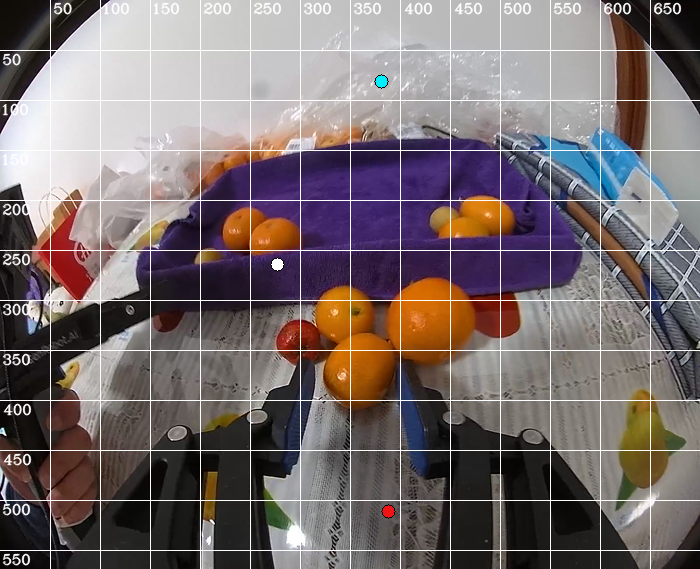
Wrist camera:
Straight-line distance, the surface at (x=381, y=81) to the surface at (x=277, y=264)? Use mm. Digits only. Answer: 373
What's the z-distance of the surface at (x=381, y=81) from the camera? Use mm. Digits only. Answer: 322
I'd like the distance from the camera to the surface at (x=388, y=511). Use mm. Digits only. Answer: 88
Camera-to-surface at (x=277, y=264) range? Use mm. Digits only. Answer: 155
